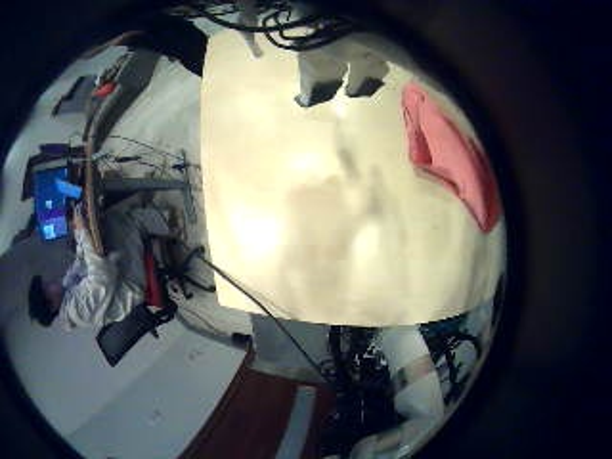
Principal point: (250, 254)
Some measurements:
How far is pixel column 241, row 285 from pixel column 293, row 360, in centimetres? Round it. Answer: Around 49 cm
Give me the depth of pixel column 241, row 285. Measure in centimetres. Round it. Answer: Around 27 cm
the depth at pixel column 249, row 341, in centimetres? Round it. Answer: Around 138 cm
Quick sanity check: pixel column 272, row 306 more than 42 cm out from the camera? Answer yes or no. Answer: No
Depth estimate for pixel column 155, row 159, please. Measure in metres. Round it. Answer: Around 1.14 m
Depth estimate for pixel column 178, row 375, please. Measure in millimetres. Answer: Around 1056 mm
